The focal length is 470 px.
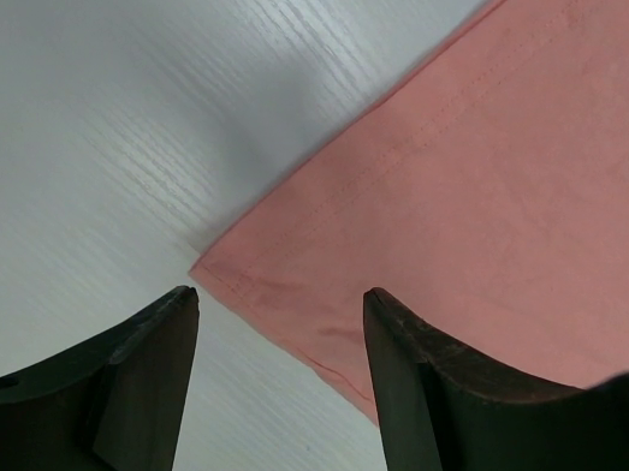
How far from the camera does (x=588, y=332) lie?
22.5cm

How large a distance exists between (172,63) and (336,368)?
0.15 m

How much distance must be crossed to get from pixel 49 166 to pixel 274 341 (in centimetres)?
12.3

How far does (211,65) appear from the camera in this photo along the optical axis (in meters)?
0.18

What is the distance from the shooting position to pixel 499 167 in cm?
19.8

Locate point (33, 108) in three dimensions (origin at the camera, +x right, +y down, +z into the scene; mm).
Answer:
(-111, -50, 181)

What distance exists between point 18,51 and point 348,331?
177 mm

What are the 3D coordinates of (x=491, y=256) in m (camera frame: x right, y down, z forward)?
(0.078, 0.009, 0.211)

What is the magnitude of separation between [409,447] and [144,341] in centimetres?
5.8

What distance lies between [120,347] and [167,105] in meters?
0.12

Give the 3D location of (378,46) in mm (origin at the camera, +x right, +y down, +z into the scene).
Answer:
(24, -72, 181)

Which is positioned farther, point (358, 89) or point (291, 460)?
point (291, 460)

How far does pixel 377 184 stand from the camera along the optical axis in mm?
198

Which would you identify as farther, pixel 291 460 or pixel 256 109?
pixel 291 460

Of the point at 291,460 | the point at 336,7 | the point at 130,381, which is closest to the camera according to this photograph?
the point at 130,381

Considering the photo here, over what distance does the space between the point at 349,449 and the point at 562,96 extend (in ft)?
0.63

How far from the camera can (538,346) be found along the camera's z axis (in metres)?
0.23

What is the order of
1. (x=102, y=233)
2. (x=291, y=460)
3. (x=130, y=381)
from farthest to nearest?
(x=291, y=460)
(x=102, y=233)
(x=130, y=381)

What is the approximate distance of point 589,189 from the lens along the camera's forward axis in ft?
0.67

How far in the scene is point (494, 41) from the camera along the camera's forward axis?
18.2 centimetres

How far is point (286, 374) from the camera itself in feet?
0.74

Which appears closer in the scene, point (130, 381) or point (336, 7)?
point (130, 381)

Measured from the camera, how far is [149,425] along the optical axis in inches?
3.92
